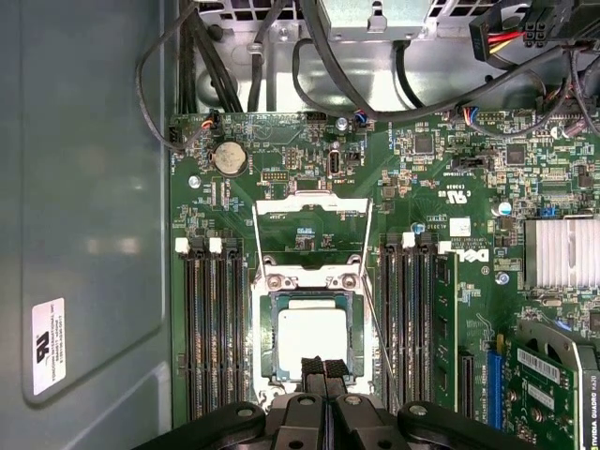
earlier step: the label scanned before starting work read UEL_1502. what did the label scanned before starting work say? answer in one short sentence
the scanned label read UEL_1502.
Is the point located at (83, 233) or the point located at (312, 200) the nearer one? Reply in plain English.
Of the point located at (83, 233) and the point located at (312, 200), the camera is closer to the point located at (83, 233).
Could you estimate how far pixel (556, 63) is from the camera? Reply in plain English.
The distance from the camera to pixel (556, 63) is 23.1 cm.
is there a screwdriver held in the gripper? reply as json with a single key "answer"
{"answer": "no"}
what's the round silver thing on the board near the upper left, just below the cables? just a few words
a coin cell battery
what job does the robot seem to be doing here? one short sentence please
it seems to be working on the cpu socket of a computer motherboard.
